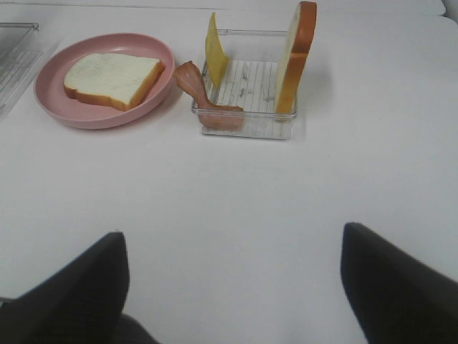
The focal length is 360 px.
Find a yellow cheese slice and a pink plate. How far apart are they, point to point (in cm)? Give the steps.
Yellow cheese slice: pixel (217, 59), depth ~ 53.8 cm
Pink plate: pixel (75, 114), depth ~ 50.9 cm
Gap across the image ~ 21.7 cm
Depth gap = 53.8 - 50.9 = 2.9 cm
Total distance = sqrt(gap across the image**2 + depth gap**2) = sqrt(21.7**2 + 2.9**2) = 21.9 cm
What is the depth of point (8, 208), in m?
0.42
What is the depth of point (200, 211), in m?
0.41
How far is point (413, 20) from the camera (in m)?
0.64
